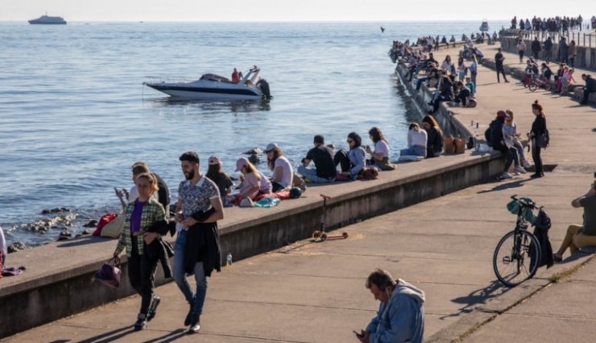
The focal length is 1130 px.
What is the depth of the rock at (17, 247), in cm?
2226.6
